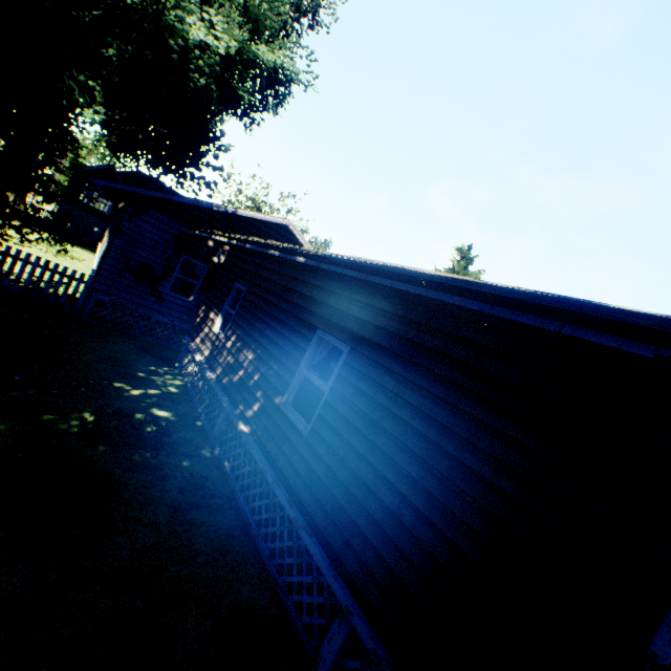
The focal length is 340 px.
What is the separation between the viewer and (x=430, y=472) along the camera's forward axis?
12.0 feet

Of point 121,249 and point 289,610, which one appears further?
point 121,249

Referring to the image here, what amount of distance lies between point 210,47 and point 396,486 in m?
28.0

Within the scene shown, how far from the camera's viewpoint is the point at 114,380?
28.1 feet

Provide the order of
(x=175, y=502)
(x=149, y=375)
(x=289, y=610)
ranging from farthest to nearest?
(x=149, y=375) > (x=175, y=502) > (x=289, y=610)

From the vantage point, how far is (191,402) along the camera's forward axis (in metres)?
9.44

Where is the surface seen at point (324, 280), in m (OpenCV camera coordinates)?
(-0.21, -1.07, 6.50)

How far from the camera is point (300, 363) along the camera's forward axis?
6164mm

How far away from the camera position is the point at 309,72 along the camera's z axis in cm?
2406

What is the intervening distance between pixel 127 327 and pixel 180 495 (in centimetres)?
978

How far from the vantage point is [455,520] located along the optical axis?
3.30 metres

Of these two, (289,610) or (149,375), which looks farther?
(149,375)

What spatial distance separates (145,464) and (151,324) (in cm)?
1087

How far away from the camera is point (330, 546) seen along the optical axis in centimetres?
429

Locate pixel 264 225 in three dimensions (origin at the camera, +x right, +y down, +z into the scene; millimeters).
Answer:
(-2933, -4541, 13906)

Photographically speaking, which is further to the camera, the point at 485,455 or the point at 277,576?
the point at 277,576

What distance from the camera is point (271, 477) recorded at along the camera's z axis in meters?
5.50

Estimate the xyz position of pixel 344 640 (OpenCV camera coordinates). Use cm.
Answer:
(10, 343, 378)

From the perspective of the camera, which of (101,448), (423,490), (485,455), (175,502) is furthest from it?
(101,448)

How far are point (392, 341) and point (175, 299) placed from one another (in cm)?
1087

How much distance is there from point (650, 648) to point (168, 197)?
13.7 m

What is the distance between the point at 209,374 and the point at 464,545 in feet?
24.3

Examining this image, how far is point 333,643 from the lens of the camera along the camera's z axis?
381 cm
